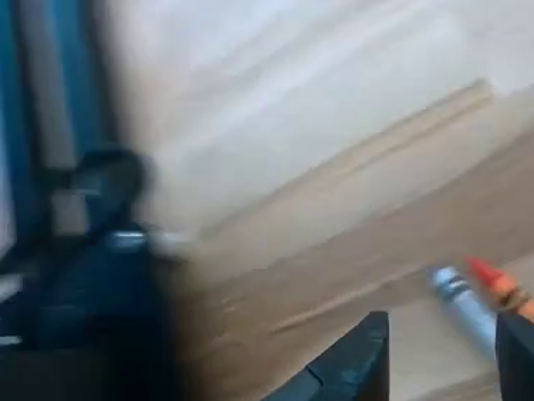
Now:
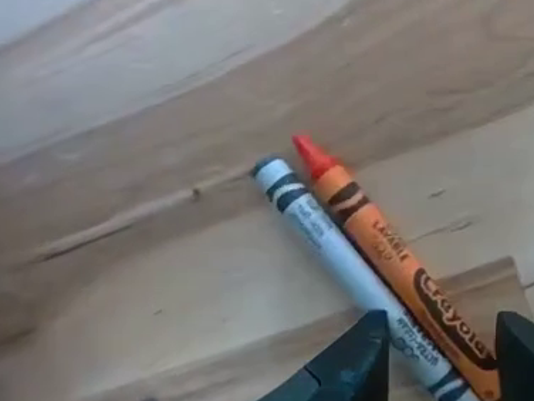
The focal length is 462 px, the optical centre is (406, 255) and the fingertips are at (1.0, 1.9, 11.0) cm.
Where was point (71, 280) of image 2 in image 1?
[296, 346]
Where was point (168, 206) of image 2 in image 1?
[363, 295]
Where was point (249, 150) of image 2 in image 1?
[422, 255]
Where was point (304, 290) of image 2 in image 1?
[458, 357]
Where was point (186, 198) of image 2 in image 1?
[376, 289]
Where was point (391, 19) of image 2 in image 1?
[520, 162]
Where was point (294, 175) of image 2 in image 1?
[460, 277]
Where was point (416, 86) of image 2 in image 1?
out of view
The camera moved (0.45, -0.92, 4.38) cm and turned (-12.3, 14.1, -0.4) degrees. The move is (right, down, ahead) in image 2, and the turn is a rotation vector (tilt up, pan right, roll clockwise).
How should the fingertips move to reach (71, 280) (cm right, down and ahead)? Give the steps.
In image 1: (296, 346)
Lens distortion: small
Without the rotation = (296, 346) rotated by (12.3, -14.1, 0.4) degrees = (169, 248)
Disparity in x = 169 - 71 = 98 px
Pixels from centre = 169 - 406 = -237 px
Depth = (focal length × move right - pixels from centre × move ahead) / disparity = (462 × 0.45 - (-237) × 4.38) / 98 = (207.9 - (-1038.06)) / 98 = 1245.96 / 98 = 12.7 cm
Right of the camera = (x - centre x) × depth / focal length = (71 - 406) × 12.7 / 462 = -9.2 cm
Down from the camera = (y - centre y) × depth / focal length = (280 - 255) × 12.7 / 462 = 0.7 cm
From the fingertips = (right, down, depth) - fingertips = (-9.2, 0.7, 12.7) - (1.0, 1.9, 11.0) = (-10.2, -1.2, 1.7) cm
If I closed now, would that point be between the fingertips? no
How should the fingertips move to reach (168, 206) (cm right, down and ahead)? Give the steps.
In image 1: (363, 295)
Lens distortion: small
Without the rotation = (363, 295) rotated by (12.3, -14.1, 0.4) degrees = (242, 194)
Disparity in x = 242 - 168 = 74 px
Pixels from centre = 242 - 406 = -164 px
Depth = (focal length × move right - pixels from centre × move ahead) / disparity = (462 × 0.45 - (-164) × 4.38) / 74 = (207.9 - (-718.32)) / 74 = 926.22 / 74 = 12.5 cm
Right of the camera = (x - centre x) × depth / focal length = (168 - 406) × 12.5 / 462 = -6.4 cm
Down from the camera = (y - centre y) × depth / focal length = (206 - 255) × 12.5 / 462 = -1.3 cm
From the fingertips = (right, down, depth) - fingertips = (-6.4, -1.3, 12.5) - (1.0, 1.9, 11.0) = (-7.4, -3.2, 1.5) cm
If I closed now, would that point be between the fingertips? no
